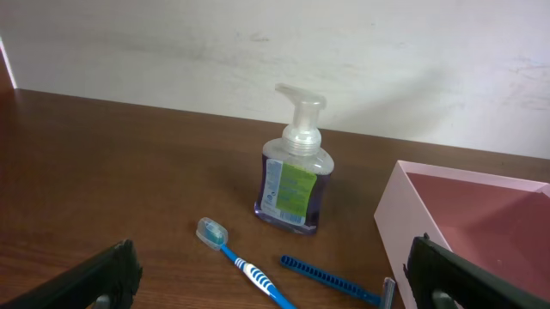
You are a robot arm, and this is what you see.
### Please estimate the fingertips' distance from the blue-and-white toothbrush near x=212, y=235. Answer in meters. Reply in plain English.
The blue-and-white toothbrush near x=212, y=235 is located 0.221 meters from the end effector's fingertips.

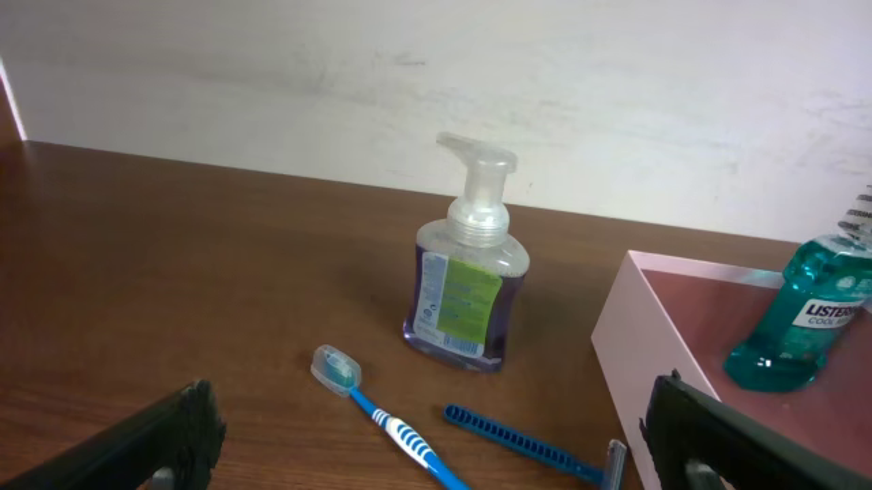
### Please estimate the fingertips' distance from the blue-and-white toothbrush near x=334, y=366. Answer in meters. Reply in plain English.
The blue-and-white toothbrush near x=334, y=366 is located 0.223 meters from the end effector's fingertips.

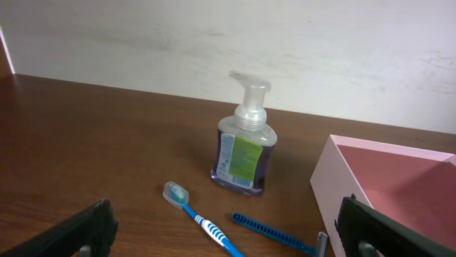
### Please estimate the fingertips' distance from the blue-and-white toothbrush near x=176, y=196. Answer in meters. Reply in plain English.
The blue-and-white toothbrush near x=176, y=196 is located 0.221 meters from the end effector's fingertips.

